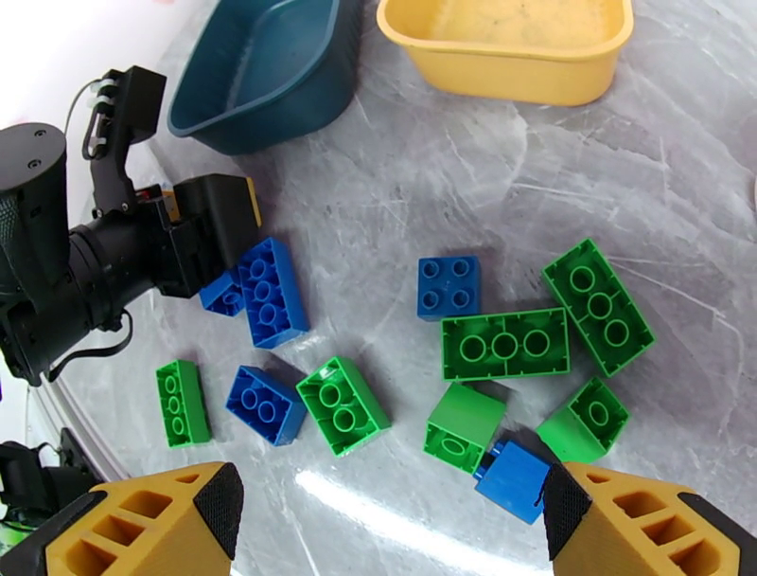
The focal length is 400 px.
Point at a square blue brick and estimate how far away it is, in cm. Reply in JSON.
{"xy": [448, 280], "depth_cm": 20.7}
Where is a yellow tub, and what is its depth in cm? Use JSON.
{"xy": [529, 50], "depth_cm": 16.8}
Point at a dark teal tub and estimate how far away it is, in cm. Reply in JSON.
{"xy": [272, 68], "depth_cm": 32.9}
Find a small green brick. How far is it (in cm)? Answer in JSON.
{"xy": [184, 419], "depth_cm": 25.4}
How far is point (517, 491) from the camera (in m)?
0.173
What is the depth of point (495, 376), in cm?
18.4
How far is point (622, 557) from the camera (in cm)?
5.3
